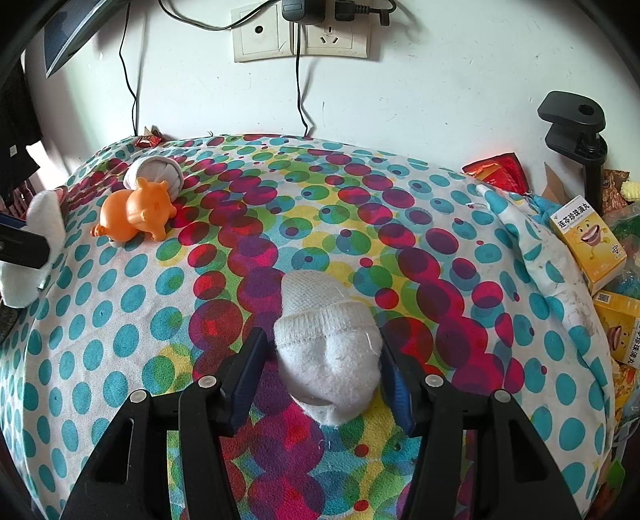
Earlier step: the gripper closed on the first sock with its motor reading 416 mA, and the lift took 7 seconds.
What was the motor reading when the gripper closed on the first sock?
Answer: 416 mA
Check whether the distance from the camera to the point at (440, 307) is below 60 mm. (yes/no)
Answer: No
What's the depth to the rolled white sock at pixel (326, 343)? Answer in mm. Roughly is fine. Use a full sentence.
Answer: In this image, the depth of the rolled white sock at pixel (326, 343) is roughly 91 mm.
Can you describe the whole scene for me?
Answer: Two black gripper jaws reach over a surface covered by a cloth with colourful dots, with a bundled white sock between them. An orange animal toy and more white sock-like items lie to the left, and colourful packages are piled along the right side. Behind is a white wall with power sockets and hanging black cables.
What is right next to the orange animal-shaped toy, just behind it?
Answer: A rolled-up white sock
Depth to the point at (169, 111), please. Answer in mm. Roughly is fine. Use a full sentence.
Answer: The camera sees the point at (169, 111) at a depth of 299 mm.
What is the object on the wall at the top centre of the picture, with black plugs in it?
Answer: A white power socket panel
